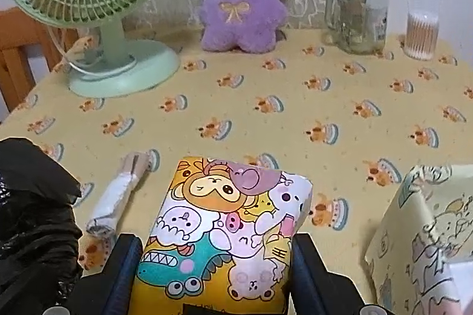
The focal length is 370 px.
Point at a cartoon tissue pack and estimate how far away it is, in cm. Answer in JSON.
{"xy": [222, 235], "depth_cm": 11.3}
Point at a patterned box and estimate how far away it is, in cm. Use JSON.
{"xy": [427, 228], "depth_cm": 15.1}
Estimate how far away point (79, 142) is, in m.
0.411
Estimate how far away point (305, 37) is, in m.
0.610
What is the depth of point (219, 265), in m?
0.107
